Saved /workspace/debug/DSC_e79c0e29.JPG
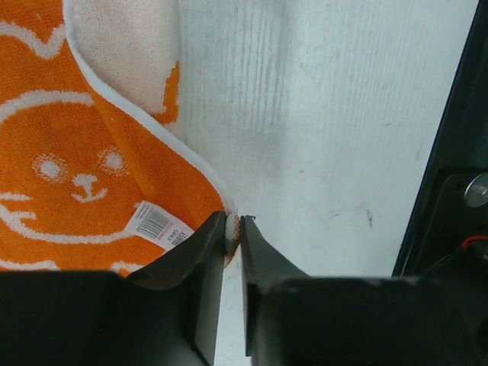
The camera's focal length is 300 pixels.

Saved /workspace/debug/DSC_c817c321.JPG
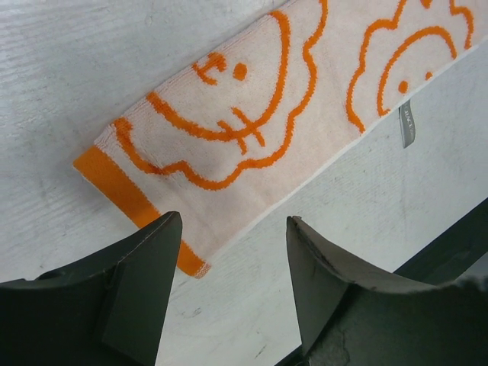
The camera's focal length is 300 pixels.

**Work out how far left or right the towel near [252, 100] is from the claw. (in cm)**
right by 1

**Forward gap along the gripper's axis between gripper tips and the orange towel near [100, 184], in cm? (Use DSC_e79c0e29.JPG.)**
3

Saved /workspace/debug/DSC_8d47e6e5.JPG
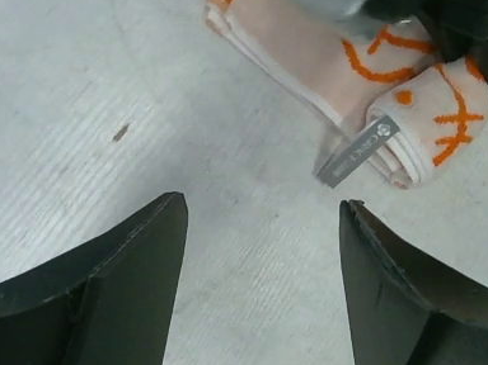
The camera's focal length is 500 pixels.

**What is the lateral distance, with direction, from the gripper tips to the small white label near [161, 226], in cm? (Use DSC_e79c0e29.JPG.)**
left by 4

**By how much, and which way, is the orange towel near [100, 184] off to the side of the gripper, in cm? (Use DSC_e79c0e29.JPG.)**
left by 8

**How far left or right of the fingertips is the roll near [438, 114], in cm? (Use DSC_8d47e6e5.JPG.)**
right by 10

